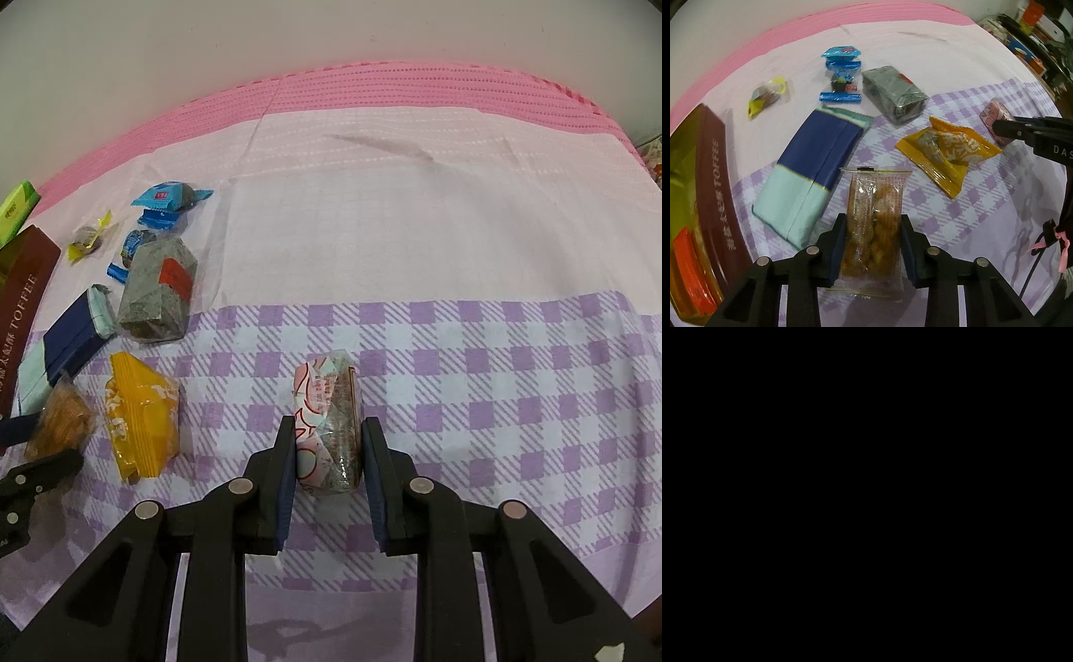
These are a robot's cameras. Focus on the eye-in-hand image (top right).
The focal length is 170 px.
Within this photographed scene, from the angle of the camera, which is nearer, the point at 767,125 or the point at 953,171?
the point at 953,171

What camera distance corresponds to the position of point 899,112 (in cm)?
14.0

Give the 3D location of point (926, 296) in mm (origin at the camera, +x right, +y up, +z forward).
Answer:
(46, -110, 103)

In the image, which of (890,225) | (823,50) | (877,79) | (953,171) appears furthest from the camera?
(823,50)

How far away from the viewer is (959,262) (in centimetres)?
6.4

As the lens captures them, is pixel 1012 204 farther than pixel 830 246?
Yes

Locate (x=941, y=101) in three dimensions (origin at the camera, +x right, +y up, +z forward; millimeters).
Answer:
(82, 74, 178)

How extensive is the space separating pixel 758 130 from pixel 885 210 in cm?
16.3

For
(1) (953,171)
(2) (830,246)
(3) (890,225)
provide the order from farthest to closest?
(1) (953,171) → (3) (890,225) → (2) (830,246)

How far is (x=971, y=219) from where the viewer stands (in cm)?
12.8

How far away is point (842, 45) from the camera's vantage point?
0.224m

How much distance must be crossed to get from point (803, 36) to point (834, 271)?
37.5cm

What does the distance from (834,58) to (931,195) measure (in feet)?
0.580

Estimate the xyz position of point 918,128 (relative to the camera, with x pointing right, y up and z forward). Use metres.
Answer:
(0.046, 0.034, 0.160)

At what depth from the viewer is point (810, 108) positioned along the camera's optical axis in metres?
0.171

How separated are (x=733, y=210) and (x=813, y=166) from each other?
0.104 metres

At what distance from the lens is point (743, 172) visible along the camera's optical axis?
14.2 centimetres

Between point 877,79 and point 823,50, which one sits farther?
point 823,50

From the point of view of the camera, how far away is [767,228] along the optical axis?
0.123m

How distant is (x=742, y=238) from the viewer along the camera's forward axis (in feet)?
0.379

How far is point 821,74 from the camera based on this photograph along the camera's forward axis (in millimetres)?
194

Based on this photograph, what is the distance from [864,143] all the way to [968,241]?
12.9 centimetres

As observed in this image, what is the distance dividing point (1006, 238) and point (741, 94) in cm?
38.9
